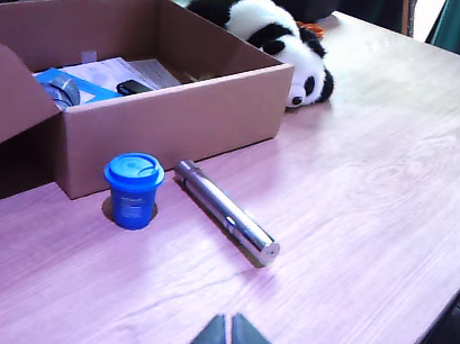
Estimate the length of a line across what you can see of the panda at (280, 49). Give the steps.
True span ≈ 14.4 cm
Edges: (234, 4), (328, 97)
Span in the image = sqrt((328 - 234)^2 + (97 - 4)^2) = 132 px
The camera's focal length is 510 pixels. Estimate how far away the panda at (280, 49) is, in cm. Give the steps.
Depth = focal length * true span / span in the image = 510 * 14.4 / 132 = 55.6 cm
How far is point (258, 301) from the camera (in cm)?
29.9
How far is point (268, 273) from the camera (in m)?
0.320
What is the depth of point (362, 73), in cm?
62.0
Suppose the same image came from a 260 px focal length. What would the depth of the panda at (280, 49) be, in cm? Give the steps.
Depth = focal length * true span / span in the image = 260 * 14.4 / 132 = 28.4 cm
